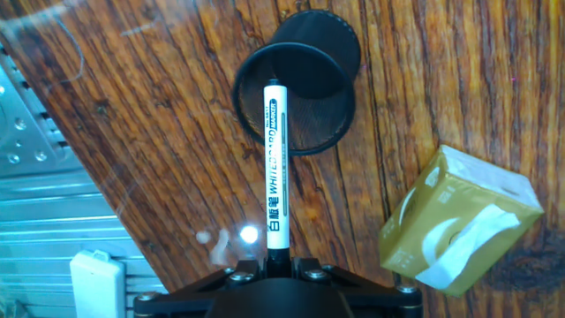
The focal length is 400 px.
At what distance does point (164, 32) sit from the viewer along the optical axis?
38.1 centimetres

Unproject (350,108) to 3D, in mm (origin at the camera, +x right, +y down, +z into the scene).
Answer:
(45, -33, 279)

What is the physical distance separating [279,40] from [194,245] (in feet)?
1.192

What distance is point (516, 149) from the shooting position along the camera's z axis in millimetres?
370

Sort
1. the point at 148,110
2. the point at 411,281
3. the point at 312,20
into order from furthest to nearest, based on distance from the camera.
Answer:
the point at 411,281 > the point at 148,110 > the point at 312,20

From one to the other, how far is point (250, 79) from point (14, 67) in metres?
0.308

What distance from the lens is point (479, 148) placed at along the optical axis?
0.377 metres

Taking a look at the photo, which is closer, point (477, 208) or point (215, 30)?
point (477, 208)

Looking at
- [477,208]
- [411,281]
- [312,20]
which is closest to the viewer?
[312,20]

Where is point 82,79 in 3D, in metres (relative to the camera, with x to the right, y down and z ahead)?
(-0.219, -0.081, 0.433)

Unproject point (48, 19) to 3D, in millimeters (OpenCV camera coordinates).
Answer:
(-236, -135, 400)

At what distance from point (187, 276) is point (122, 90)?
298mm

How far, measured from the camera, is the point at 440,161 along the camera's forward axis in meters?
0.360

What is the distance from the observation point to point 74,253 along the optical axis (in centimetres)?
62.7

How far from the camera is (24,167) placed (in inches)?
20.65

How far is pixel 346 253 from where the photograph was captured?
1.618 ft

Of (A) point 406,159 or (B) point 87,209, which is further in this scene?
(B) point 87,209

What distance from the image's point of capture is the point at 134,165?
0.489 m

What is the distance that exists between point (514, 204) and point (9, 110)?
0.539 metres

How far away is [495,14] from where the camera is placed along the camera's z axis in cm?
31.3

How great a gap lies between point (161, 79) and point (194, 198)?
0.520 ft

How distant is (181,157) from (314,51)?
25.8cm

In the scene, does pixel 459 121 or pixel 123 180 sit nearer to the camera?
pixel 459 121
